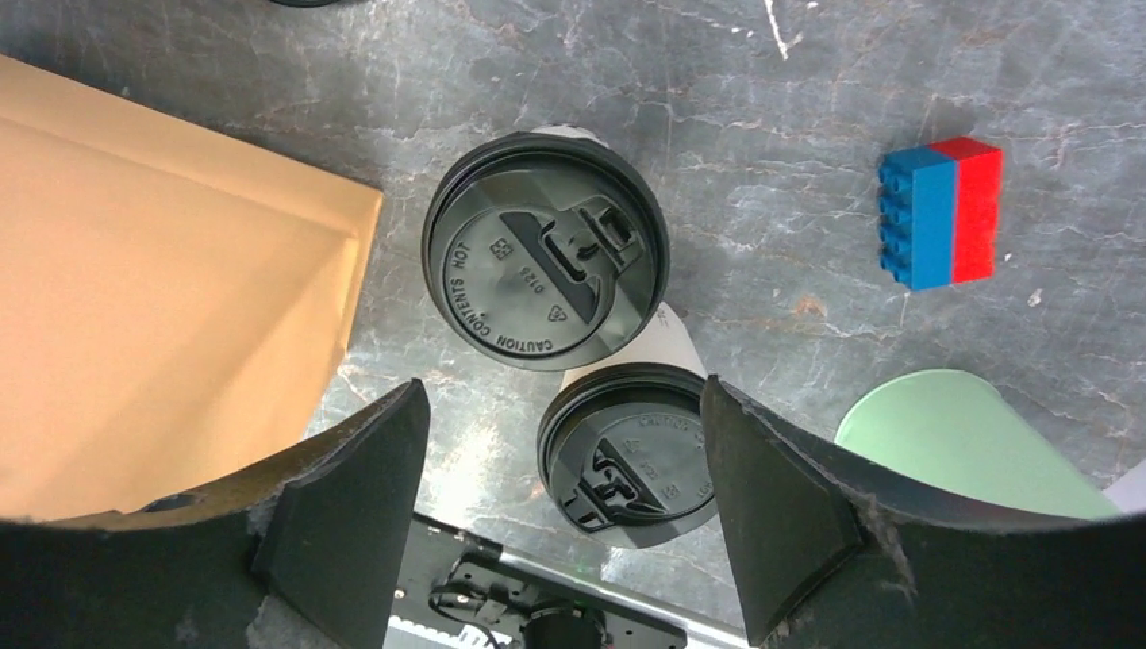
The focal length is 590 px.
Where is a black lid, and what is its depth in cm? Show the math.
Pixel: (542, 235)
Endpoints: (424, 240), (668, 264)
Span in pixels = sqrt((668 - 424)**2 + (264 - 240)**2) = 245 px
Actual span ~ 8.5 cm
Depth = focal length * actual span / span in pixels = 590 * 8.5 / 245 = 20.5 cm
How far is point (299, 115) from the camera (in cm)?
29.7
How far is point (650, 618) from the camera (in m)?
0.471
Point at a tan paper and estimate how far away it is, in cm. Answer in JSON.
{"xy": [184, 242], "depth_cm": 21.7}
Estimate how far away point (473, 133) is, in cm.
29.8
